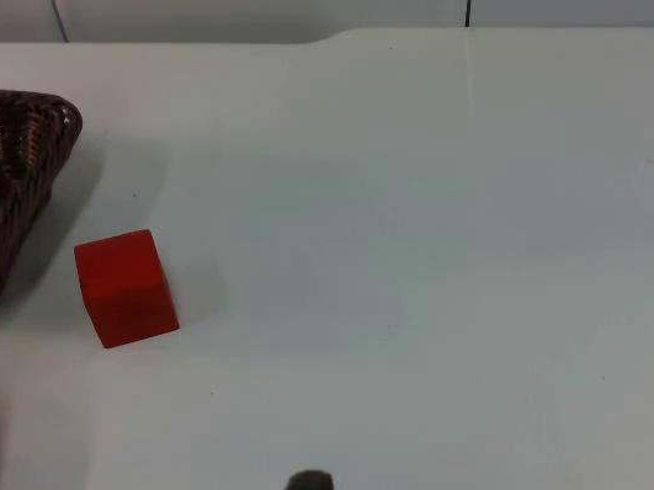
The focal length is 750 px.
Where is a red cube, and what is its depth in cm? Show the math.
Position in the image: (126, 287)
Endpoints: (110, 237), (139, 340)
Size in the image = sqrt((139 - 110)^2 + (340 - 237)^2) = 107 px
True size ≈ 6.8 cm
Depth = focal length * true size / size in the image = 750 * 6.8 / 107 = 47.7 cm
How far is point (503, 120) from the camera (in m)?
0.64
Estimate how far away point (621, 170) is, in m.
0.59
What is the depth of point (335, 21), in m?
0.74
